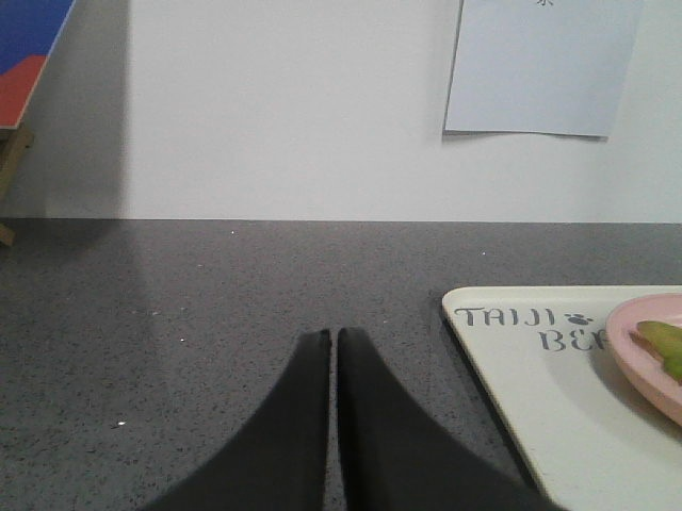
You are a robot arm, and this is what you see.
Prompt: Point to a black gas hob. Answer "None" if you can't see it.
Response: None

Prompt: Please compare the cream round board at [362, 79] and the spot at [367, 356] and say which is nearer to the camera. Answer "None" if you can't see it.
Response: None

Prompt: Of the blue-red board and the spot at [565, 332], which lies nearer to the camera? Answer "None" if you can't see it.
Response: spot at [565, 332]

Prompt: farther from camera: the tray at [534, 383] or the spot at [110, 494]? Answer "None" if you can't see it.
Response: tray at [534, 383]

